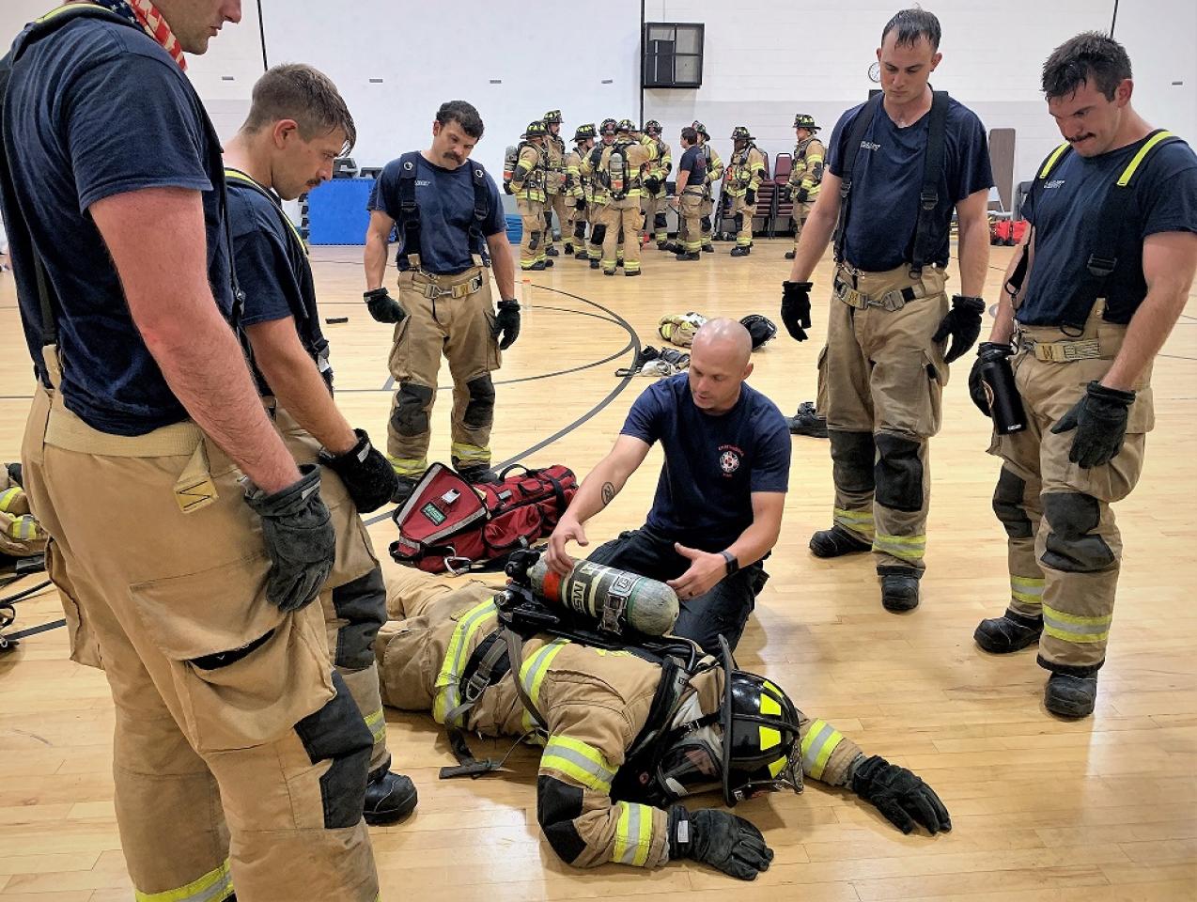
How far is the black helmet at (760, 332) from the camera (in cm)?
582.4
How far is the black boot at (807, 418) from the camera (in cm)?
620.7
